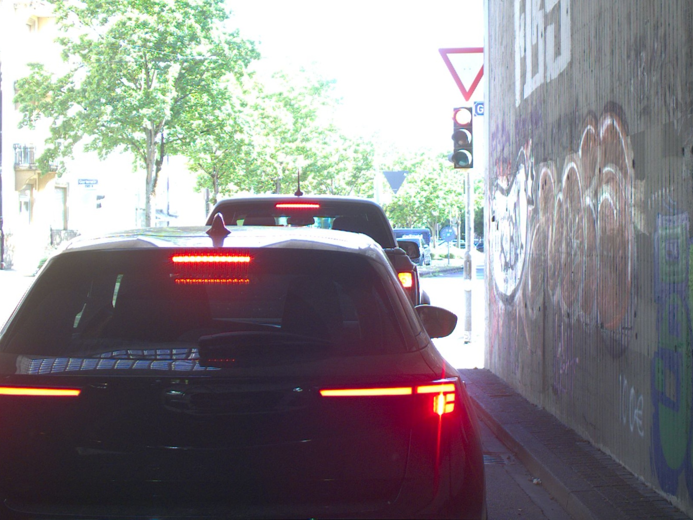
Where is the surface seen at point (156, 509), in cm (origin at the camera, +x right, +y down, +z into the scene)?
(-55, 71, 427)

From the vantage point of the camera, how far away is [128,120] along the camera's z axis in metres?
53.9

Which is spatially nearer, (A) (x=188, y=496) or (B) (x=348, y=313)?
(A) (x=188, y=496)

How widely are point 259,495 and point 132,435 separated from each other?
0.41 m

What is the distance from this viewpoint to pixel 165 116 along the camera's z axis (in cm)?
5341

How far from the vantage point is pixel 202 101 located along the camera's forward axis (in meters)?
58.5

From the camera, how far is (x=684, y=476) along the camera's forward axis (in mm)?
7693

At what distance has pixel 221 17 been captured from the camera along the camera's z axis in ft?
182

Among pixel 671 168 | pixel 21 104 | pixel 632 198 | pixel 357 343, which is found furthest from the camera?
pixel 21 104

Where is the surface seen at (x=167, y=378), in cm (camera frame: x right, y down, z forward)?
(-52, 34, 434)

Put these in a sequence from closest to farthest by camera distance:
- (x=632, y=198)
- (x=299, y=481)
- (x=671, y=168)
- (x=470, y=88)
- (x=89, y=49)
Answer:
(x=299, y=481) < (x=671, y=168) < (x=632, y=198) < (x=470, y=88) < (x=89, y=49)

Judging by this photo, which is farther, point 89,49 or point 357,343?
point 89,49

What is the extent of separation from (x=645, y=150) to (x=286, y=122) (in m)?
59.9

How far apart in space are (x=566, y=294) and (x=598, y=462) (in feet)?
7.58

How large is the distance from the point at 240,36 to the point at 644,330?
49.7 metres

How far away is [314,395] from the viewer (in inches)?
170

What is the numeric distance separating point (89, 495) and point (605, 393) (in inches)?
240

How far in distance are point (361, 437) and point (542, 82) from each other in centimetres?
876

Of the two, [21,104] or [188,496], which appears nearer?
[188,496]

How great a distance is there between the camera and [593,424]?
407 inches

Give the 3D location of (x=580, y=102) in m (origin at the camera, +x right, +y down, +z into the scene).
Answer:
(1.71, -1.14, 10.81)

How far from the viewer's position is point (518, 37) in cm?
1430

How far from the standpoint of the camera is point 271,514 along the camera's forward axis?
4.38 meters
